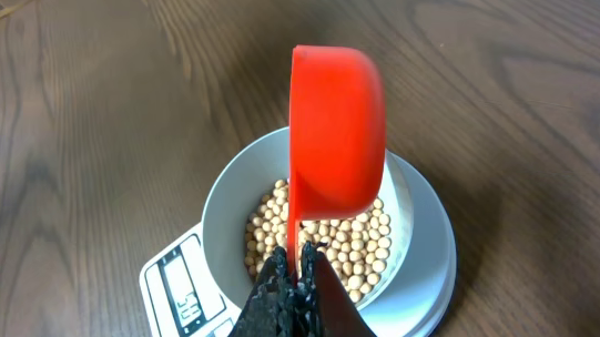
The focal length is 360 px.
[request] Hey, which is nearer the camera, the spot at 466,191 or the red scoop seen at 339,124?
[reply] the red scoop seen at 339,124
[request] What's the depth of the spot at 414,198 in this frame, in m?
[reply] approximately 0.235 m
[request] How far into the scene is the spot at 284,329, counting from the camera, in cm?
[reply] approximately 6.4 cm
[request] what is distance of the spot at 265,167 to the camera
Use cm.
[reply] approximately 24.2 cm
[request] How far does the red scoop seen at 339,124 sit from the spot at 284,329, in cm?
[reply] approximately 5.6 cm
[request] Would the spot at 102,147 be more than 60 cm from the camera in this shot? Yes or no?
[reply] no
